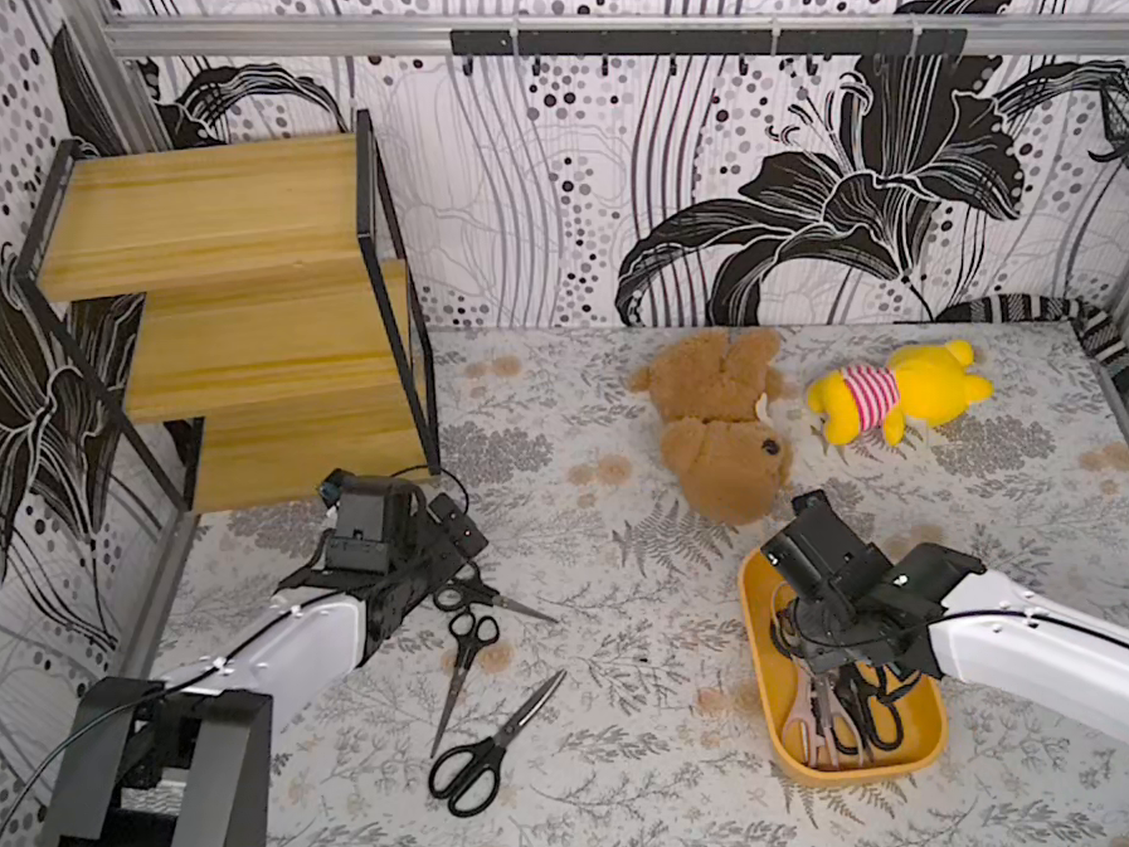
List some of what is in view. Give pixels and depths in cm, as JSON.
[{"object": "yellow plush toy", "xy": [846, 403], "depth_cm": 107.3}, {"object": "wooden shelf black frame", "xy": [278, 354], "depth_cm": 98.8}]
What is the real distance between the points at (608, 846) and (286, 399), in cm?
54.6
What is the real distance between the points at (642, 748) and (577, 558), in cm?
22.2
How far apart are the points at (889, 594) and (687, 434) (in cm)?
41.3
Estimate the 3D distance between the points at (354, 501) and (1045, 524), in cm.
76.2
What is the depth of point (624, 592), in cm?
99.4
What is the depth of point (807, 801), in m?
0.851
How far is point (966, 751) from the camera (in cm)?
87.7
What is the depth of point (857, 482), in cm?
108.0
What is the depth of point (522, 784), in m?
0.862
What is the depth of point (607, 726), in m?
0.897
